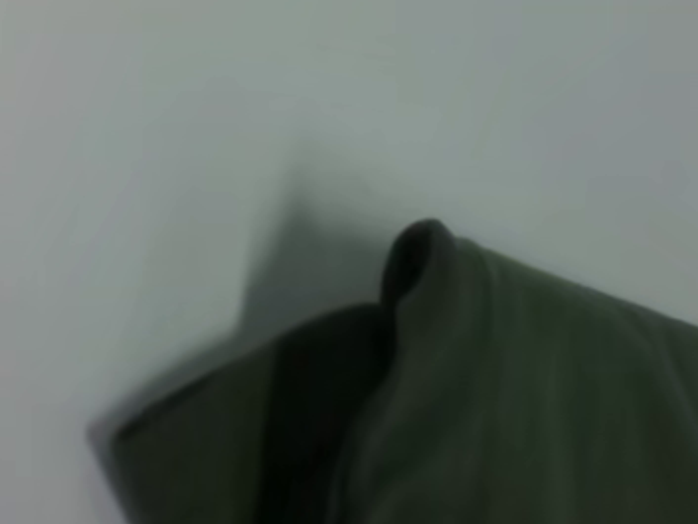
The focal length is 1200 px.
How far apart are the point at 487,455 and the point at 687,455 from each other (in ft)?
0.213

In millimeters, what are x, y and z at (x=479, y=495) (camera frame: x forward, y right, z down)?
(206, 22, 39)

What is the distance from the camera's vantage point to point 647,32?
0.292 meters

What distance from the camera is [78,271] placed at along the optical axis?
17.2cm

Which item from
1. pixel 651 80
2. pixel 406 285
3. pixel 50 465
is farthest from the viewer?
pixel 651 80

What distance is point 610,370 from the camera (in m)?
0.239

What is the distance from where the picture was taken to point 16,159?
0.167 metres

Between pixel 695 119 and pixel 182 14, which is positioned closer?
pixel 182 14

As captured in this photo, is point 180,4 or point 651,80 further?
point 651,80

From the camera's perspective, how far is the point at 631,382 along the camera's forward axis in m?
0.244

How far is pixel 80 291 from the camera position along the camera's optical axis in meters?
0.172

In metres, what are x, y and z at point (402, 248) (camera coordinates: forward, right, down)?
(0.206, 0.009, -0.002)

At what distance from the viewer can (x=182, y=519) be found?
0.584 feet

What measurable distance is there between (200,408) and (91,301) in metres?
0.024

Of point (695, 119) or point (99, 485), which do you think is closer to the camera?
point (99, 485)

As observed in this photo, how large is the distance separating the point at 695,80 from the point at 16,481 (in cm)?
20.7

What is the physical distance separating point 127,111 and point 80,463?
0.053 m

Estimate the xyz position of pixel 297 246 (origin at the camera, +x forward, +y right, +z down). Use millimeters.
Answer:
(200, -9, -3)

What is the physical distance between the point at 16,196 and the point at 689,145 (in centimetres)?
18.4

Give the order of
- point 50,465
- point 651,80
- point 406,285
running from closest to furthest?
point 50,465 < point 406,285 < point 651,80

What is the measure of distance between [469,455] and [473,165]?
61mm

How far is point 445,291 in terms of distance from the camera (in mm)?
203

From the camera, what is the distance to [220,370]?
0.611 feet
